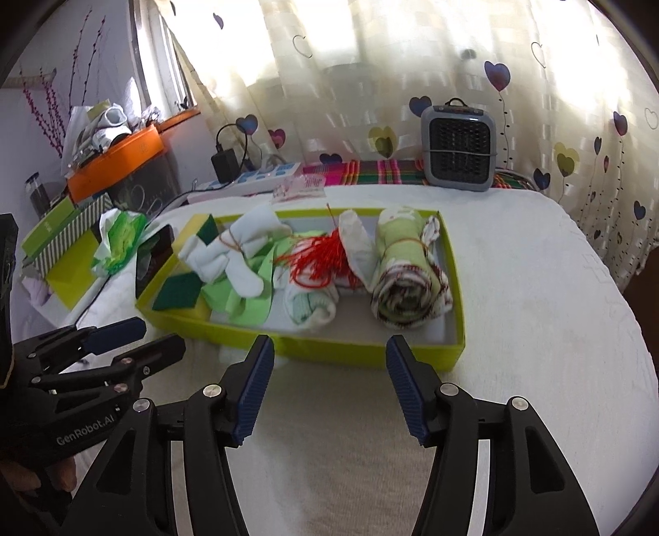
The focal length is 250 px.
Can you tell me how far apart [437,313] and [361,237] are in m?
0.079

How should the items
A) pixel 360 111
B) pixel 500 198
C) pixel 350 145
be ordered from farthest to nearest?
1. pixel 350 145
2. pixel 360 111
3. pixel 500 198

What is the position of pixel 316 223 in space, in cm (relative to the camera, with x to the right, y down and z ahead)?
(-1.1, -5.5, 26.2)

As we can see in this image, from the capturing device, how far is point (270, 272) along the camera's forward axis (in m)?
0.214

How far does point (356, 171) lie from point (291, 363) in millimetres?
398

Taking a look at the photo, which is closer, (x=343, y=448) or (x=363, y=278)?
(x=343, y=448)

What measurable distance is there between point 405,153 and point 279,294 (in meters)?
0.406

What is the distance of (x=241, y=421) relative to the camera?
6.7cm

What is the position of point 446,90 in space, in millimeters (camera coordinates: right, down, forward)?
(213, -334, 327)

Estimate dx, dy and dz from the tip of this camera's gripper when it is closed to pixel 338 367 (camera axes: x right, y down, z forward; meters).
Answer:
(0.006, 0.026, 0.037)

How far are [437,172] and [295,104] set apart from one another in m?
0.293

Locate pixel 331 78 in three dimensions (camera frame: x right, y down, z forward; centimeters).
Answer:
(0.8, -37.0, 36.8)

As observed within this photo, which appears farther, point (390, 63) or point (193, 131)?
point (193, 131)

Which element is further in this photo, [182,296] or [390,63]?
[390,63]

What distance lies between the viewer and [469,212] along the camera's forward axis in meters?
0.278

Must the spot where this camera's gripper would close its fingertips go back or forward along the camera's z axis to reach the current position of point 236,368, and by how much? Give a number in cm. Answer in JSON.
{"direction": "back", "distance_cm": 4.2}

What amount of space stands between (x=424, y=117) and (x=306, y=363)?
361 millimetres

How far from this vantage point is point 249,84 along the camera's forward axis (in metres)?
0.388

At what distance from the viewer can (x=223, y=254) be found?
204 millimetres

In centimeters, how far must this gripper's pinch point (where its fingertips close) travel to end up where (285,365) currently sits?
6.1

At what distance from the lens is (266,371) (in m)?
0.100

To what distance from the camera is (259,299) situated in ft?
0.693

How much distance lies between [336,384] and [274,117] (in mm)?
515

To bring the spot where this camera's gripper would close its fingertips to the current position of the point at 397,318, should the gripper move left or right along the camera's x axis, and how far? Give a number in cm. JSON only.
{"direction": "right", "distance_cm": 4.7}

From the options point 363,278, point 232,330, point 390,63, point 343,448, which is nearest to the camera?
point 343,448

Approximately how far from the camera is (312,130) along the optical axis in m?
0.450

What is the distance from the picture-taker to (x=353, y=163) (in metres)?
0.484
